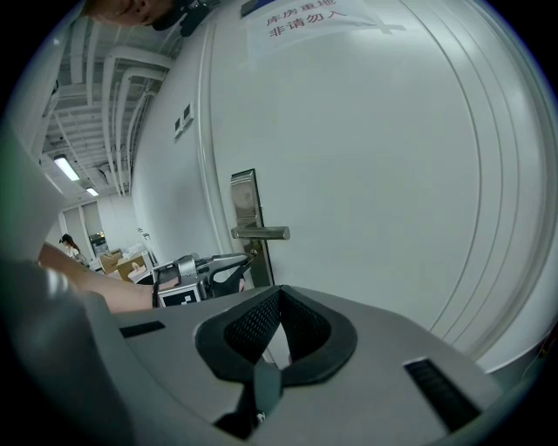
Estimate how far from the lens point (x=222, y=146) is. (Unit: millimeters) That's 293 mm.
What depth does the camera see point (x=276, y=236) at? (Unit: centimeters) Roughly 21.1 cm from the viewpoint.
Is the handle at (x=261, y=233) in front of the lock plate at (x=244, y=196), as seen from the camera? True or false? True
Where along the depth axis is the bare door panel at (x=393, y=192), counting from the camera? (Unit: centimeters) About 16.3 cm from the camera.
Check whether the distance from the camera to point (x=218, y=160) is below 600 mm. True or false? True
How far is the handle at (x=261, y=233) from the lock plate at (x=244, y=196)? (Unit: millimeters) I get 108 mm.
